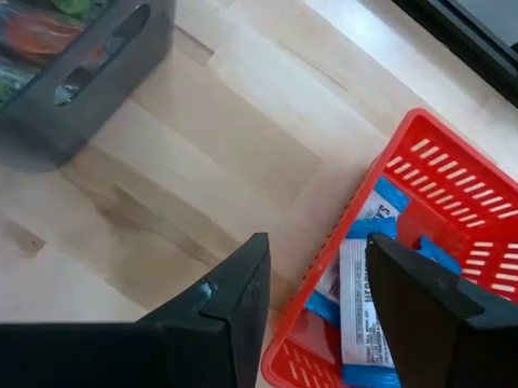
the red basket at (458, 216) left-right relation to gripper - right
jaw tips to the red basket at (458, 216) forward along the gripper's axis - 4.6 inches
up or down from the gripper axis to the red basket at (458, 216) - down
